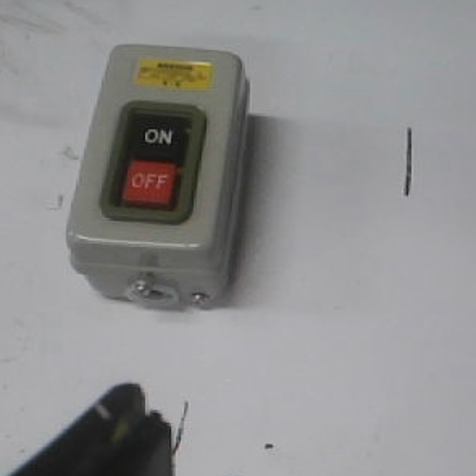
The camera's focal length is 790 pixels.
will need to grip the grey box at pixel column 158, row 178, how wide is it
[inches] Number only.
2.4

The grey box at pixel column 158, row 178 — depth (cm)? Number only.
29.8

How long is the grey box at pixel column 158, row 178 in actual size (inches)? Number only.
4.2

